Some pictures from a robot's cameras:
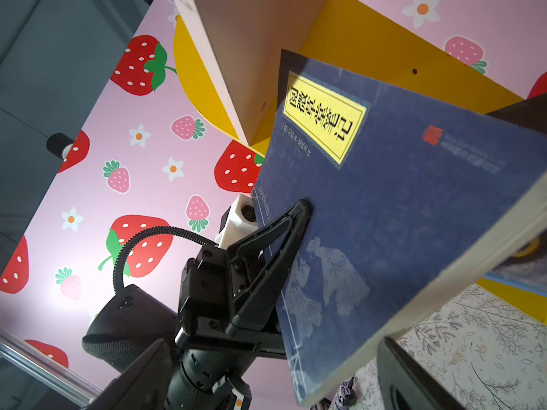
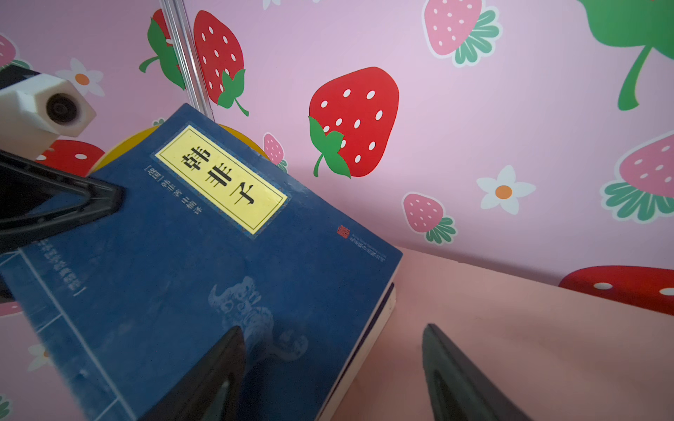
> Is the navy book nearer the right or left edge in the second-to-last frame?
Right.
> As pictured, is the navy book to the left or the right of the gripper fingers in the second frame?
Left.
